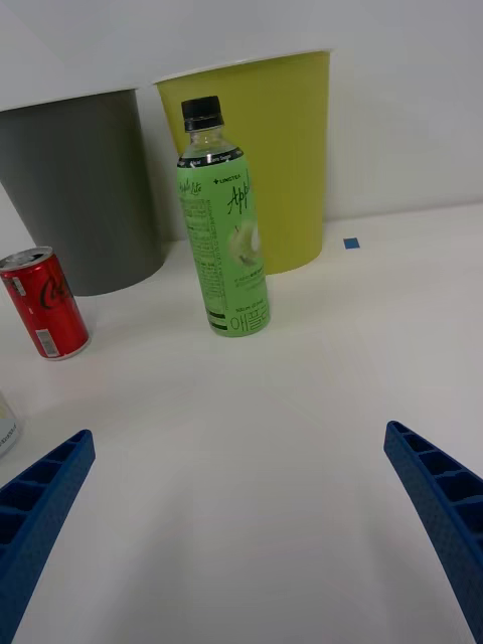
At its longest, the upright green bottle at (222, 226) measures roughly 0.204 metres.
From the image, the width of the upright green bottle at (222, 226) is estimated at 0.062 metres.
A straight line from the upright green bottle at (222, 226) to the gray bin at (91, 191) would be 0.221 metres long.
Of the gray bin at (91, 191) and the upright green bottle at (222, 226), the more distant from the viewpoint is the gray bin.
